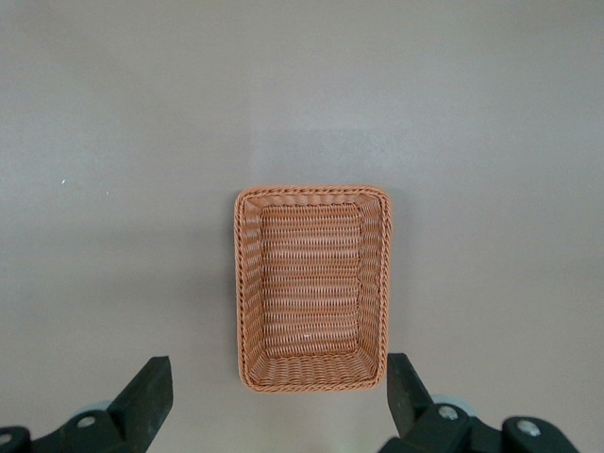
Along the camera's viewing axis, the point at (159,34) is five hundred seventy-seven millimetres out.
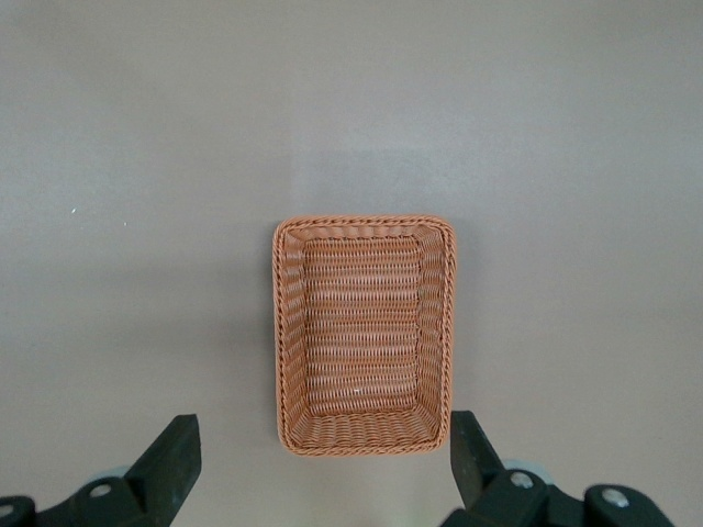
Along the camera's viewing axis, the point at (400,253) is six hundred twenty-one millimetres out.
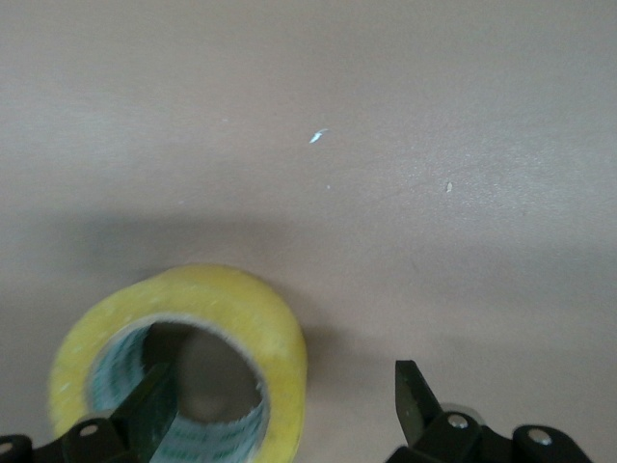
Along the camera's viewing axis, the point at (129,362) is one hundred eighty-seven millimetres out.
